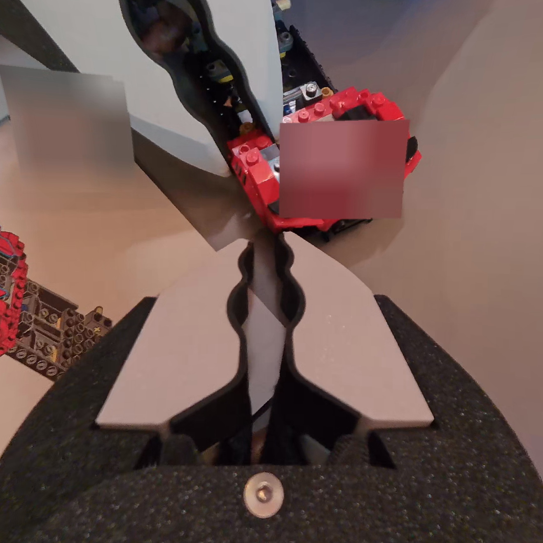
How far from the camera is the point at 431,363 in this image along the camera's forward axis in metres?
0.07

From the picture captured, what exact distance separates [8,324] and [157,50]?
13.7 centimetres

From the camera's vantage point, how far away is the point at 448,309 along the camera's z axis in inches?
5.44

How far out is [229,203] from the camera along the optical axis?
15.2 centimetres

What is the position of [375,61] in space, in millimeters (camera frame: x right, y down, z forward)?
(54, -109, 170)

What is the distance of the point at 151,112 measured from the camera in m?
0.12

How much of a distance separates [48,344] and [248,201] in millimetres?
103

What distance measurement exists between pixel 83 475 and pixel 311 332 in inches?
2.08

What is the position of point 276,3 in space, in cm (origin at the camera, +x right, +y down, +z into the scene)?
(0.2, -13.5, 16.4)

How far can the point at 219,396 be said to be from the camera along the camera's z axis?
68 mm

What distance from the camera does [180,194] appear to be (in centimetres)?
15.4

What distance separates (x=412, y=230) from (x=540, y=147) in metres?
0.08

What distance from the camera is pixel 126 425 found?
0.208 ft

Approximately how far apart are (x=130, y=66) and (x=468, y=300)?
0.15 m

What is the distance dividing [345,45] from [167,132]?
116 mm

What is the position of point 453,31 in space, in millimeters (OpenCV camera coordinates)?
(96, -127, 174)

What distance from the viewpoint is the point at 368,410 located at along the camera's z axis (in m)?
0.07

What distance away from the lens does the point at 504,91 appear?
16.4 centimetres
